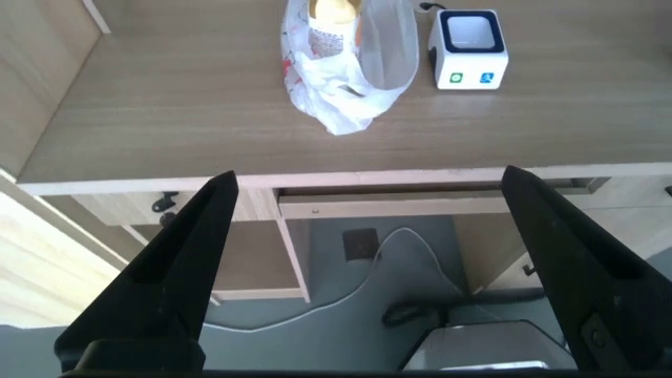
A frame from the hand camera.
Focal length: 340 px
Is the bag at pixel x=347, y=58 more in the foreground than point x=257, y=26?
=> Yes.
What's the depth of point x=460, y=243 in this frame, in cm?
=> 111 cm.
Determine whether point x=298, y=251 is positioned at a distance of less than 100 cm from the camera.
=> Yes.
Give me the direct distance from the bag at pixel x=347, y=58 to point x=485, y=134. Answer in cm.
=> 22 cm.
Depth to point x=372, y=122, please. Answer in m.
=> 0.49 m.
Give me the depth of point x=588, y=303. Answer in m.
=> 0.08 m.
